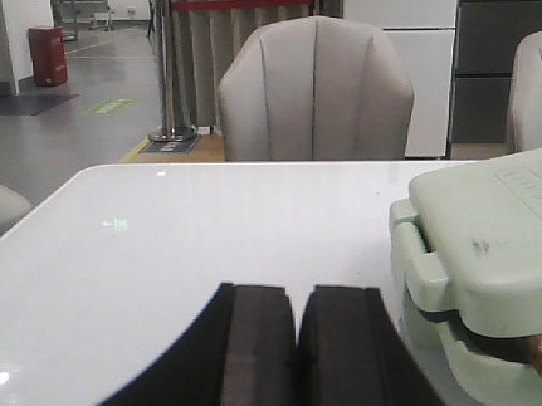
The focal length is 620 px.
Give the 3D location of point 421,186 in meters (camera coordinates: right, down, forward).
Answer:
(0.132, -0.014, 0.535)

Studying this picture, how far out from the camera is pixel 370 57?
1.551 meters

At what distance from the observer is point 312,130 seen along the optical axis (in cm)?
165.0

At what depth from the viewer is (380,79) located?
1.523 m

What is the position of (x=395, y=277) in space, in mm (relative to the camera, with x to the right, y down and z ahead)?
(101, 60, 496)

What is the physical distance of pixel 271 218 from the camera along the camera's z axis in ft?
2.403

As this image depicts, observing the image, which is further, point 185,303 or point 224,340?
point 185,303

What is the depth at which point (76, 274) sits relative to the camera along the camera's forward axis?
61.2 centimetres

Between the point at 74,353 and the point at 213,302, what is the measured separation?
0.413 m

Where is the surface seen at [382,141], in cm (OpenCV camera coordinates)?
(28.2, -15.5, 153.8)

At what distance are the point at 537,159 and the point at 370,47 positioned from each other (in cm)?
110.3

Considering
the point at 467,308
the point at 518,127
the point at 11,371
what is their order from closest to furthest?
the point at 467,308, the point at 11,371, the point at 518,127

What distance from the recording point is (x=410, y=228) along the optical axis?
0.486 metres

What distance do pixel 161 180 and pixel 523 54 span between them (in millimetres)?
869

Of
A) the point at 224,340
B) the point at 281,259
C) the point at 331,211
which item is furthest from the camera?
the point at 331,211

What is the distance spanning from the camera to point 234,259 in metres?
0.630

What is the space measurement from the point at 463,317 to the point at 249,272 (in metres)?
0.277

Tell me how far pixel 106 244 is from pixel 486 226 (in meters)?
0.420

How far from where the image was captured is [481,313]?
1.130 feet

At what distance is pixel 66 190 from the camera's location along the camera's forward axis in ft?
2.807

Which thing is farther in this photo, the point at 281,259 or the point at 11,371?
the point at 281,259

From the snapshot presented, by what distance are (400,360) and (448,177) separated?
464 millimetres

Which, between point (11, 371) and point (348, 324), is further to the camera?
point (11, 371)
